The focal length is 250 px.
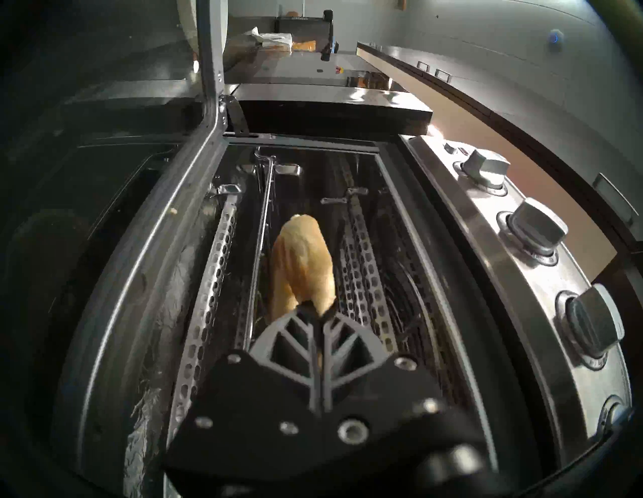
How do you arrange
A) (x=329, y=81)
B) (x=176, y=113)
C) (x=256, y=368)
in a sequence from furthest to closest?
(x=329, y=81) > (x=176, y=113) > (x=256, y=368)

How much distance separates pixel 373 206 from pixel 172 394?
229mm

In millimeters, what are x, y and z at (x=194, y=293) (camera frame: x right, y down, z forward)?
(-104, 42, 196)

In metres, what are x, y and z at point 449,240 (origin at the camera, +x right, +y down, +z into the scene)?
(0.087, -0.001, 0.158)

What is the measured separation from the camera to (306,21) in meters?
1.193

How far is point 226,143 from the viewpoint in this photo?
0.217 metres

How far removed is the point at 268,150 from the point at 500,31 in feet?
10.667

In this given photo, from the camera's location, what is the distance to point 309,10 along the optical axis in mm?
3572

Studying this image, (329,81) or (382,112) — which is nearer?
(382,112)

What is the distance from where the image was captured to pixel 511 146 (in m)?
0.490

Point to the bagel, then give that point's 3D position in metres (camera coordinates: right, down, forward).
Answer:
(303, 263), at (-0.008, 0.010, 0.123)

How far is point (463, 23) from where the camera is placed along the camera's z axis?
7.885ft

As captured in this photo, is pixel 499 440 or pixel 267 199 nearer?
pixel 499 440

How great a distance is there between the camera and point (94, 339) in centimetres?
7.5

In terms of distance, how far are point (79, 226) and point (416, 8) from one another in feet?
18.421

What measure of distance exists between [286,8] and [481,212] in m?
5.199

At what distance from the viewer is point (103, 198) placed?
5.89 inches

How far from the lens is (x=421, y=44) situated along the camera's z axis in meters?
3.514
